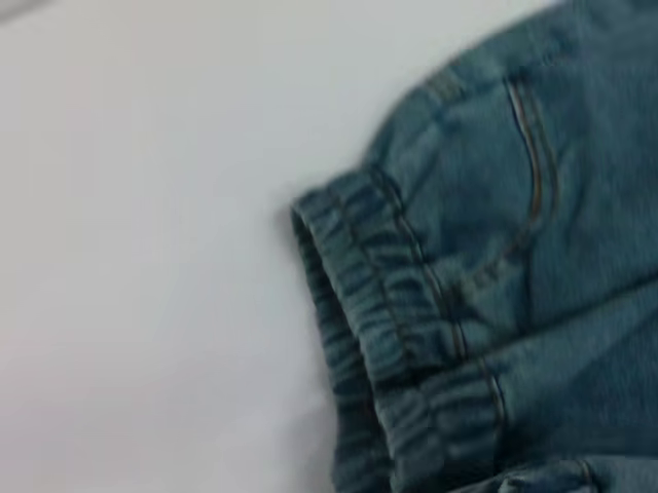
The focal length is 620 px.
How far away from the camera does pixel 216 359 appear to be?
26.0 centimetres

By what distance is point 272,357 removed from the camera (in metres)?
0.258

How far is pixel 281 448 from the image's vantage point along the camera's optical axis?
246 millimetres

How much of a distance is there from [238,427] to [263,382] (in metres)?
0.020

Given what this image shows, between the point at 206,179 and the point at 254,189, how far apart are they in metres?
0.024

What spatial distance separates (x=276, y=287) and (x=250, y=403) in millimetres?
50

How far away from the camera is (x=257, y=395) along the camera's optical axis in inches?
9.96

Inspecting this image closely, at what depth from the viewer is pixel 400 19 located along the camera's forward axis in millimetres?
305

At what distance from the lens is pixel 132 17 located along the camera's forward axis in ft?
1.069

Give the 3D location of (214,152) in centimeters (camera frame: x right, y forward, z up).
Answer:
(-5.1, 29.6, 4.6)

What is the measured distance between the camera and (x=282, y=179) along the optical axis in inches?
11.27

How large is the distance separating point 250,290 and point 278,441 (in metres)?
0.064

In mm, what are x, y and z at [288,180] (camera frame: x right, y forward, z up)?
(-15, 286, 32)

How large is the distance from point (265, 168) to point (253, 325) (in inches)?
2.91

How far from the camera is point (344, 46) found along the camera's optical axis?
0.306 metres

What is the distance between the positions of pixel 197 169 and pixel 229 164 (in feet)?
0.051

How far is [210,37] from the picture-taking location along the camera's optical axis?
0.317 meters

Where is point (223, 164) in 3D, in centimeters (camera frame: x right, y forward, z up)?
(-4.6, 29.3, 4.0)
